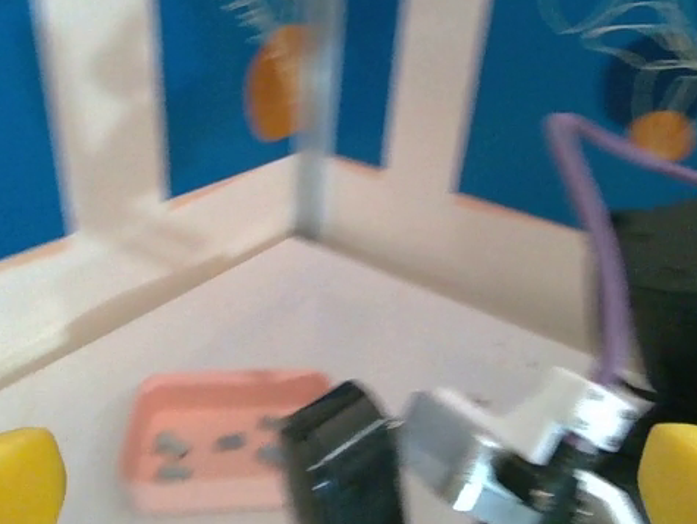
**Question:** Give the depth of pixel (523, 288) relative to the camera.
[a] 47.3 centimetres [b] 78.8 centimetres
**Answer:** [b] 78.8 centimetres

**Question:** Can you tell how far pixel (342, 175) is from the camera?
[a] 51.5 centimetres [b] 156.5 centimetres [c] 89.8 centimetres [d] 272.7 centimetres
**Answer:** [c] 89.8 centimetres

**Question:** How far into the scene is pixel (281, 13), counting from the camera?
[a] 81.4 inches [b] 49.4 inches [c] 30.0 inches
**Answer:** [c] 30.0 inches

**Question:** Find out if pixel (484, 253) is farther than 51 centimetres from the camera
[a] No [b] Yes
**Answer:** [b] Yes

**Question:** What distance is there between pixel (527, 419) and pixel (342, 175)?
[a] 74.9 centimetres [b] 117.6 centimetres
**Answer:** [a] 74.9 centimetres

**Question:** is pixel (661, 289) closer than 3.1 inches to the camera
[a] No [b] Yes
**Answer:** [a] No

